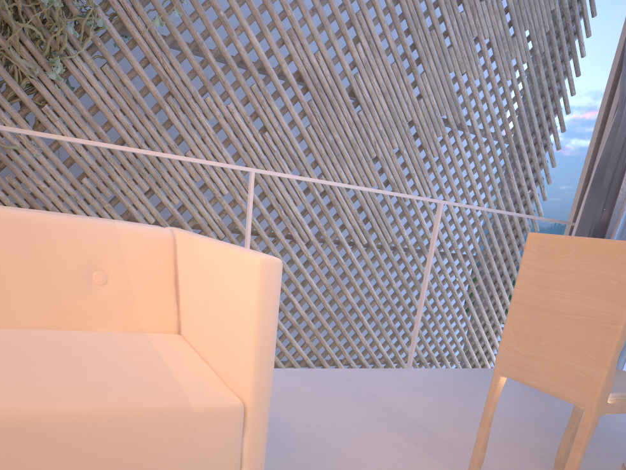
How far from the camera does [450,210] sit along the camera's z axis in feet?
12.6

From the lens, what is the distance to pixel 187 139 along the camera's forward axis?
2.90 meters

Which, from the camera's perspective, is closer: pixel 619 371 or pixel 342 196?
pixel 619 371

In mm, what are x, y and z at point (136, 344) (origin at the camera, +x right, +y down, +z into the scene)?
(-231, 134, 683)

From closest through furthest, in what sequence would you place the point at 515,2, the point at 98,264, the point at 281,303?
the point at 98,264
the point at 281,303
the point at 515,2

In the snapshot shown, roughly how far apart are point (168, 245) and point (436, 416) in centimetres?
72

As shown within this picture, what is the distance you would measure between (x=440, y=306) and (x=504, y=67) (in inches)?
58.6

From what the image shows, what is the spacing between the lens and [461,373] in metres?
1.65

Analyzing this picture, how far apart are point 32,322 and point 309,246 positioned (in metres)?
2.66

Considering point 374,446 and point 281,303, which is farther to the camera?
point 281,303

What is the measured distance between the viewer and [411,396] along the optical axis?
1.31 m

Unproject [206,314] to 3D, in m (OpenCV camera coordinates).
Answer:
(-0.14, 0.10, 0.69)

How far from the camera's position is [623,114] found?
1756 mm

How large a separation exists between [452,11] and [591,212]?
7.35 feet

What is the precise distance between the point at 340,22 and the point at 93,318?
281 cm

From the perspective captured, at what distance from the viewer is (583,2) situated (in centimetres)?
424

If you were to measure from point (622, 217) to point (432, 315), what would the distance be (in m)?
2.19

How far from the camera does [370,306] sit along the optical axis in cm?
358

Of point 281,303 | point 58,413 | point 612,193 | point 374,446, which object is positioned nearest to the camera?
point 58,413

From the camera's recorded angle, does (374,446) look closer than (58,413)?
No

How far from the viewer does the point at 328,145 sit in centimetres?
332

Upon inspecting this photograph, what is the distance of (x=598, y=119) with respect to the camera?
191cm

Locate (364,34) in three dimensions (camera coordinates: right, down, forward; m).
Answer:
(0.27, -0.98, 3.40)
